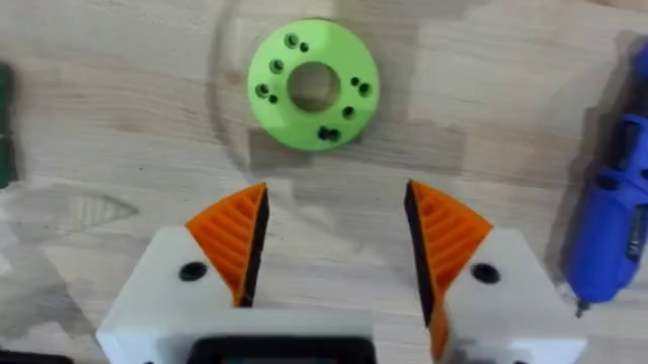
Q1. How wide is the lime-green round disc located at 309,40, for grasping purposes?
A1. 8.7 centimetres

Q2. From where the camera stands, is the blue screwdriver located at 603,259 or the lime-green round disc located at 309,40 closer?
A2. The lime-green round disc

